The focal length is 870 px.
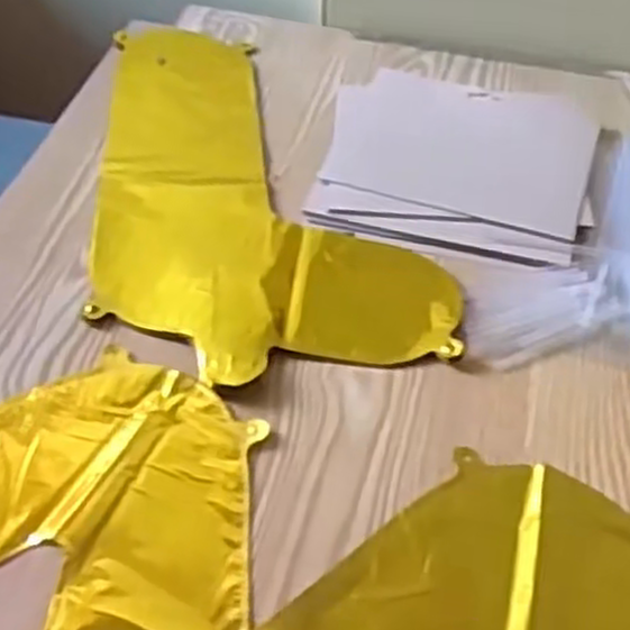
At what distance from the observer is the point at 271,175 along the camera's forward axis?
26.80 inches

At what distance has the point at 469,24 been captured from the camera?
80.8 centimetres

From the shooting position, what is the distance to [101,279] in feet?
1.927

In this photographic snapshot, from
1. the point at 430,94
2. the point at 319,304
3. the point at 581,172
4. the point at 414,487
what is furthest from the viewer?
the point at 430,94

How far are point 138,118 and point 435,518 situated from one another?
16.76 inches

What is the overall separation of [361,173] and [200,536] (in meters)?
0.331

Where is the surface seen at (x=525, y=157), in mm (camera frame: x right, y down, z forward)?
(164, -123, 683)

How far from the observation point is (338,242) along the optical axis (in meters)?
0.629

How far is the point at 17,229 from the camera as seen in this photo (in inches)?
24.43

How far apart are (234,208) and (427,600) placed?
0.329 metres

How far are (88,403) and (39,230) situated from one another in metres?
0.164

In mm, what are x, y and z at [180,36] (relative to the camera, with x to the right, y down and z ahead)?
(-128, -264, 816)

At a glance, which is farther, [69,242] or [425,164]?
[425,164]

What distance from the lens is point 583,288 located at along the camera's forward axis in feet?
1.919

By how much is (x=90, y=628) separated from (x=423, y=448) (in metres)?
0.206

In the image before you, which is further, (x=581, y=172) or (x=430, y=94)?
(x=430, y=94)

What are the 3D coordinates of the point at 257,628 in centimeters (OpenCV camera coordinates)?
(-2.8, 15.4, 43.0)

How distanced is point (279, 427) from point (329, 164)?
25.8cm

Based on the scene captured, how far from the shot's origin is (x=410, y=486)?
490 mm

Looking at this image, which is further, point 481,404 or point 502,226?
point 502,226

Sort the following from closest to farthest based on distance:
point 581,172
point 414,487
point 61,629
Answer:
point 61,629 → point 414,487 → point 581,172

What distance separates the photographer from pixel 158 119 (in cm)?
72.4

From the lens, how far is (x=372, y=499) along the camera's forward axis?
48.4cm
